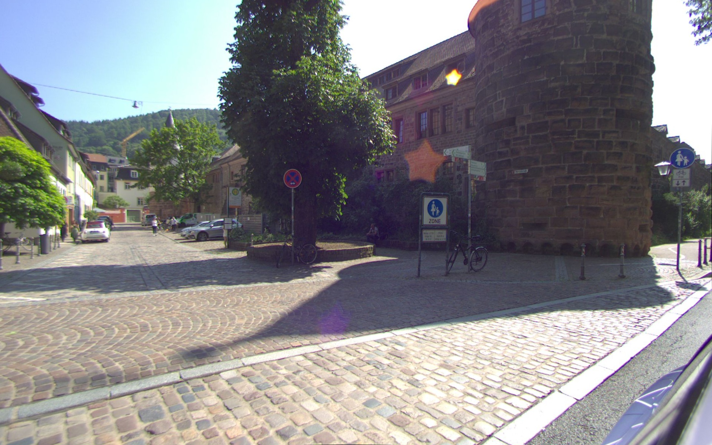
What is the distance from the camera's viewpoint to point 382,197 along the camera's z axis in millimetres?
19924

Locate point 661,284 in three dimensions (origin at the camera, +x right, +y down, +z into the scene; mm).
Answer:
(7407, 1536, 8788)

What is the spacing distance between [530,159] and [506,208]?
2266 mm

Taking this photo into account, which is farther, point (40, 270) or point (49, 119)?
point (49, 119)

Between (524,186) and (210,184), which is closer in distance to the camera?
(524,186)

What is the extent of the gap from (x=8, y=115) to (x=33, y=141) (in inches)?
138

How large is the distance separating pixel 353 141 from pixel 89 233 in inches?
956

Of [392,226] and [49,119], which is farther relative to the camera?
[49,119]

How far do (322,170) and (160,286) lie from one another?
281 inches

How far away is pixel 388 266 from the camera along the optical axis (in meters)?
11.6

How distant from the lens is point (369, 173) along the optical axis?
2812 cm

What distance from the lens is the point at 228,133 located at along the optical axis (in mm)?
14047

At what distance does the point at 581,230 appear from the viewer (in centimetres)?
1458

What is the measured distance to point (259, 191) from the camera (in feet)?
48.0

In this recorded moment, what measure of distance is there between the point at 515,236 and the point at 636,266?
472 centimetres

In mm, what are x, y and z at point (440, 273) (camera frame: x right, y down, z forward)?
(2428, 1439, 10039)

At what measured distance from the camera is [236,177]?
1508 cm

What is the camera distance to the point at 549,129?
15.1 m

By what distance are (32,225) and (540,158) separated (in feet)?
82.0

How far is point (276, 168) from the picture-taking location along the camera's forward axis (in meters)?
12.8

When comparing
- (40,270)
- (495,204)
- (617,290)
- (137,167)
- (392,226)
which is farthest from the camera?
(137,167)

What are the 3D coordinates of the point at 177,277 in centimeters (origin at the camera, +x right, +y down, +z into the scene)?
(-440, 144, 931)

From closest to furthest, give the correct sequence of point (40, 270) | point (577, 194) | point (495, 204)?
1. point (40, 270)
2. point (577, 194)
3. point (495, 204)
